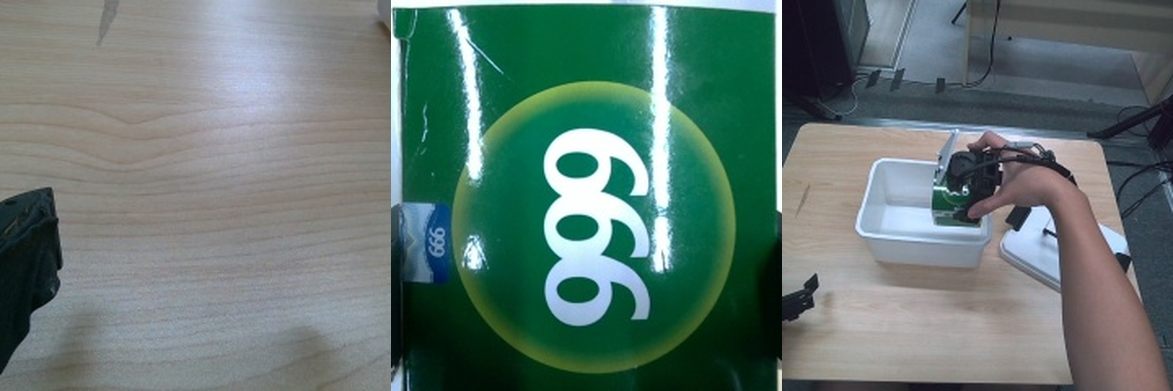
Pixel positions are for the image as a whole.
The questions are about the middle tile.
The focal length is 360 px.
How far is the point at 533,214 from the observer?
70 millimetres

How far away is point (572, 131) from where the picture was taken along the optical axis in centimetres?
7.0

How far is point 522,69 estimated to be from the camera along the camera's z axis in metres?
0.07

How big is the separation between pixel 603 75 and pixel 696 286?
46mm

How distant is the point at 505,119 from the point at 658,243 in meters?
0.04

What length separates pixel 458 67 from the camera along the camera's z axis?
0.07m

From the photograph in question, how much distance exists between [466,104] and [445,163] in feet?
0.04

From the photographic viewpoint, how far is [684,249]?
0.243ft

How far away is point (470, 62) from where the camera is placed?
67 mm

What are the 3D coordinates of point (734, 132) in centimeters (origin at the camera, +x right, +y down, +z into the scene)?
(3.0, -1.3, 7.5)

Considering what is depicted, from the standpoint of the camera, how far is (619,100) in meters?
0.07

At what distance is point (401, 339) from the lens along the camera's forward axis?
2.77 inches

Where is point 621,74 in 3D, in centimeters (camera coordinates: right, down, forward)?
(0.7, -2.4, 7.1)

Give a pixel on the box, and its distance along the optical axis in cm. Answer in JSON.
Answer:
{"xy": [587, 212], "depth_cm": 7.1}

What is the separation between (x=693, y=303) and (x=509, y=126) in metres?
0.05
